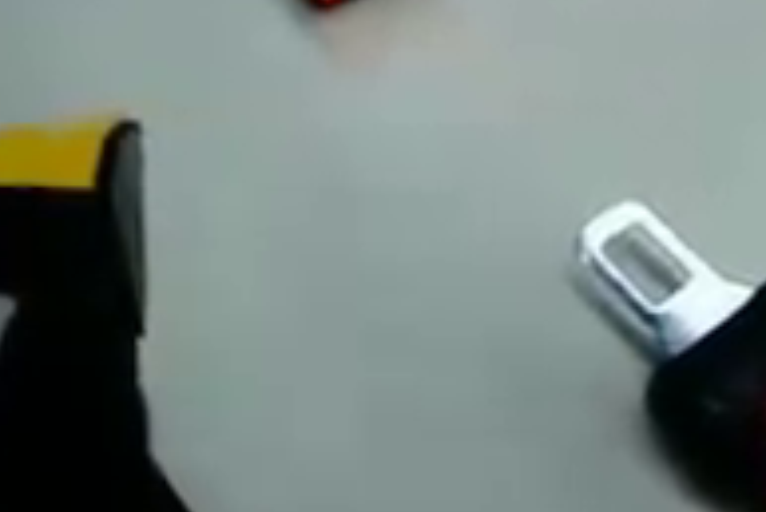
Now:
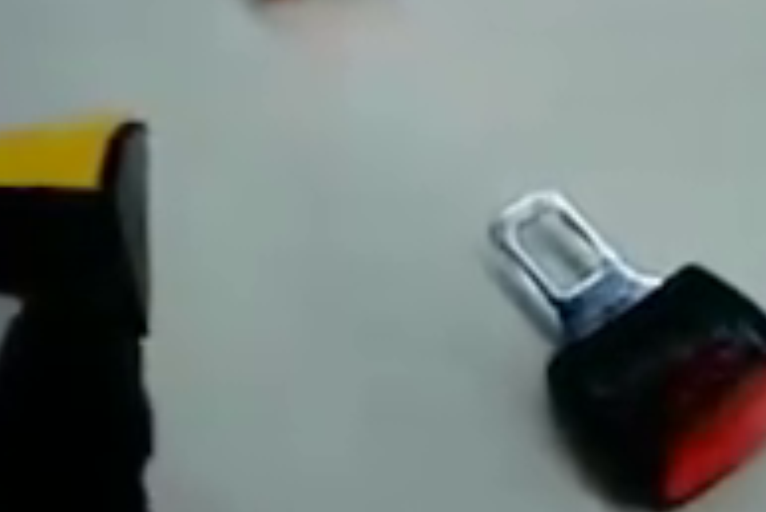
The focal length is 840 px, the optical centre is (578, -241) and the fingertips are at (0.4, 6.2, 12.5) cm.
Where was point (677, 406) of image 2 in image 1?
out of view
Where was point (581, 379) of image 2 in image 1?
[687, 392]
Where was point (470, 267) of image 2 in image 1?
[553, 285]
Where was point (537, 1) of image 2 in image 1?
[597, 8]
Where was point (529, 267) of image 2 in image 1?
[619, 282]
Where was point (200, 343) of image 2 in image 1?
[260, 373]
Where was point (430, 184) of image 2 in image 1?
[499, 198]
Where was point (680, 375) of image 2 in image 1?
out of view
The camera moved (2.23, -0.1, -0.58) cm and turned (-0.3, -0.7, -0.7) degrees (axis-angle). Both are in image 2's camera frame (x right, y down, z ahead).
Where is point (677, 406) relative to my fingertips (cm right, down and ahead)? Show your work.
In image 1: out of view, so can't triangulate
Depth by eye ≈ 13.5 cm
Right of the camera ≈ 2.0 cm
Down from the camera ≈ 13.4 cm
From the fingertips = (right, down, depth) - fingertips = (2.0, 13.4, 13.5) - (0.4, 6.2, 12.5) = (1.6, 7.2, 1.0) cm
Between the fingers? no
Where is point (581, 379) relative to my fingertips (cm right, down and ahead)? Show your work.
In image 1: (687, 392)
Lens distortion: too large to triangulate
Depth by eye ≈ 14.5 cm
Right of the camera ≈ 0.1 cm
Down from the camera ≈ 13.4 cm
From the fingertips = (right, down, depth) - fingertips = (0.1, 13.4, 14.5) - (0.4, 6.2, 12.5) = (-0.3, 7.2, 2.0) cm
Between the fingers? no
